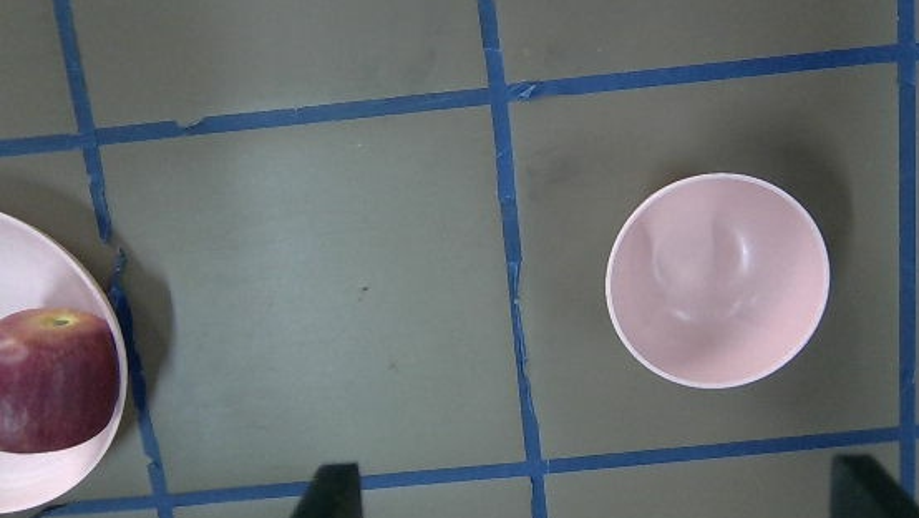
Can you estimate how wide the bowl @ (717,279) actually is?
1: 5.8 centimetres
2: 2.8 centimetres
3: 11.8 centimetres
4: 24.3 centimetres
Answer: 3: 11.8 centimetres
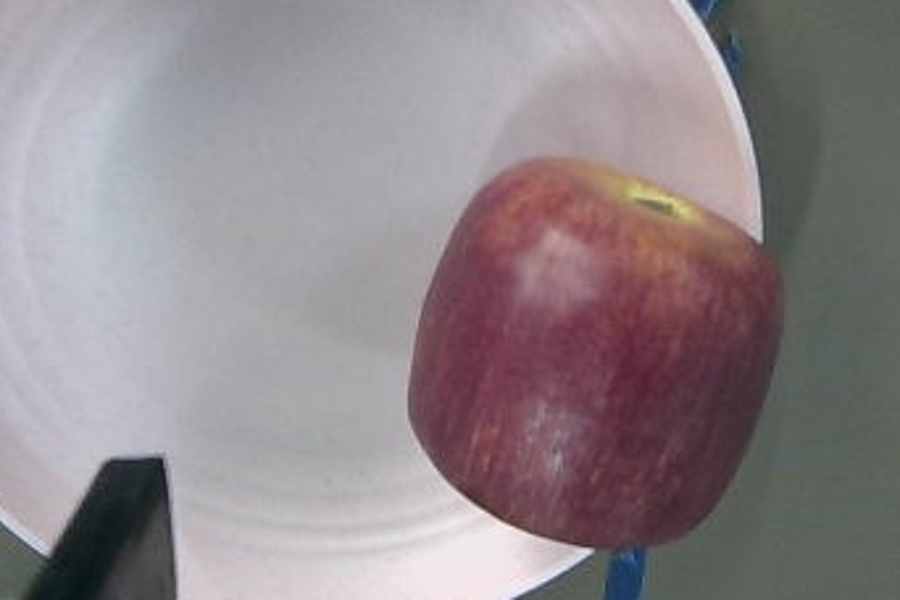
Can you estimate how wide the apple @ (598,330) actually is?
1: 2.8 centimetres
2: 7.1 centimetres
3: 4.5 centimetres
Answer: 2: 7.1 centimetres
